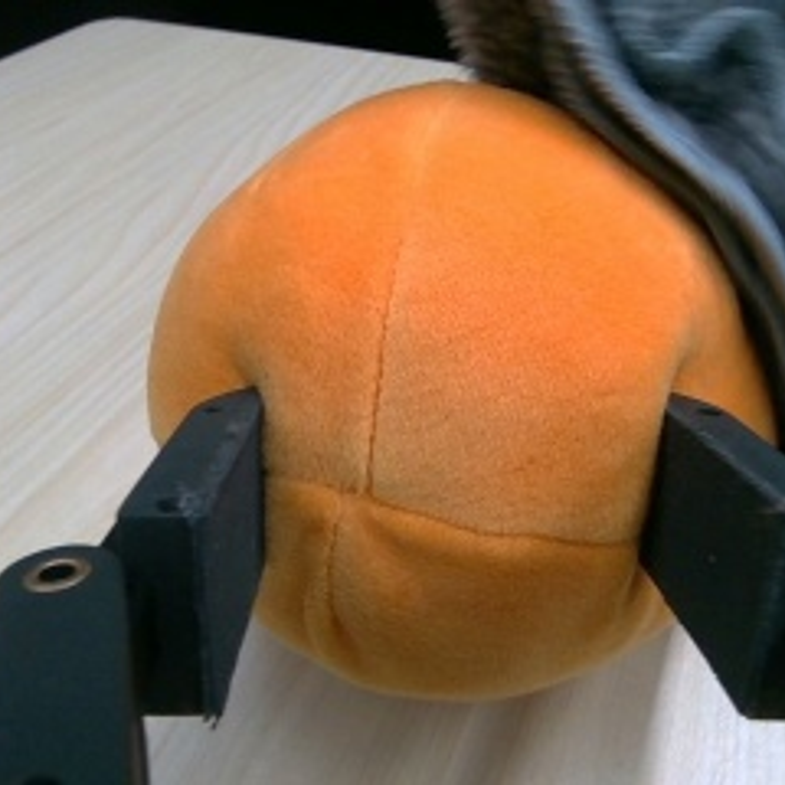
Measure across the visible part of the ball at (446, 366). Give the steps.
Real span ≈ 8.8 cm
Edge pixels: (311, 132), (611, 653)
Span in the image = √((611 - 311)² + (653 - 132)²) = 601 px
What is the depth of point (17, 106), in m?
0.435
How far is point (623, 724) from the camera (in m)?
0.164
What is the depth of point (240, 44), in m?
0.508
